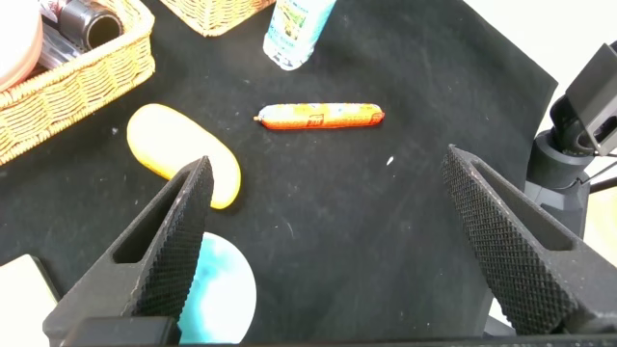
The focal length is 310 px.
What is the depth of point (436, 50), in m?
0.541
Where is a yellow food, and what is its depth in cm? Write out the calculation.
Location: (170, 141)
Edges: (130, 119), (239, 188)
Span in pixels = √((239 − 130)² + (188 − 119)²) = 129 px
Actual span ≈ 11.4 cm
Depth = focal length × actual span ÷ span in pixels = 310 × 11.4 ÷ 129 = 27.4 cm
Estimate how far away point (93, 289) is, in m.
0.068
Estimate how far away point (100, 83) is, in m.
0.286
